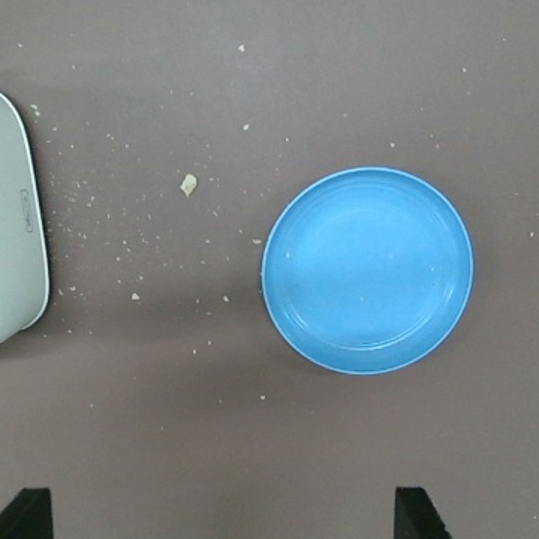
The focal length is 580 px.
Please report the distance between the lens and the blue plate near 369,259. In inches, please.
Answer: about 22.1 inches
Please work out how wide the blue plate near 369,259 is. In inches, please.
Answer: about 7.8 inches
